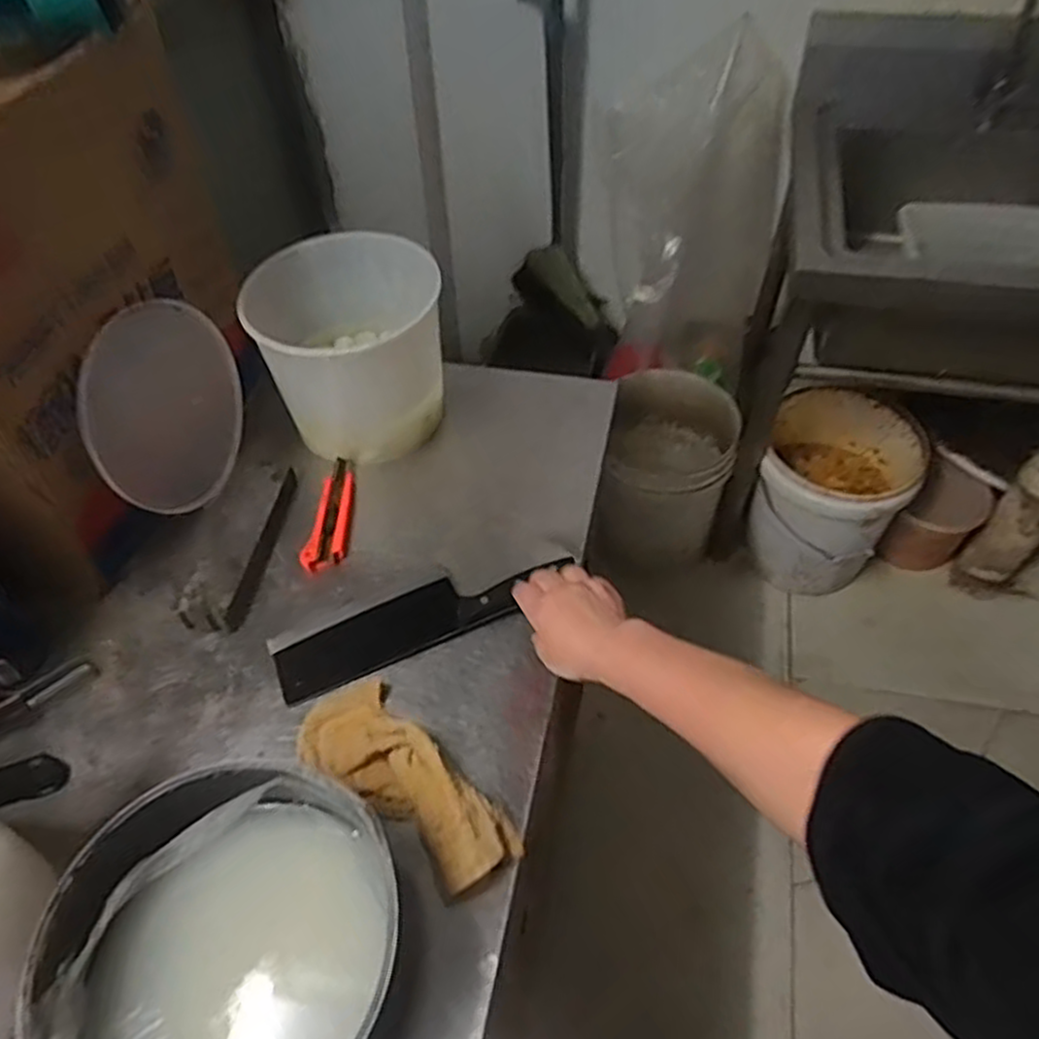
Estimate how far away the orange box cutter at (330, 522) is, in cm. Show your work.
Edge pixels: (350, 463), (312, 572)
True span parallel to the image plane ≈ 12.6 cm
Span in the image = √((350 - 312)² + (572 - 463)²) = 115 px
Focal length ≈ 780 px
Distance from the camera = focal length × true span / span in the image = 780 × 12.6 / 115 = 85.5 cm
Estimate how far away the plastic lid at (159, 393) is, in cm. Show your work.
Edge pixels: (164, 298), (166, 516)
True span parallel to the image plane ≈ 22.7 cm
Span in the image = √((166 - 164)² + (516 - 298)²) = 218 px
Distance from the camera = focal length × true span / span in the image = 780 × 22.7 / 218 = 81.2 cm
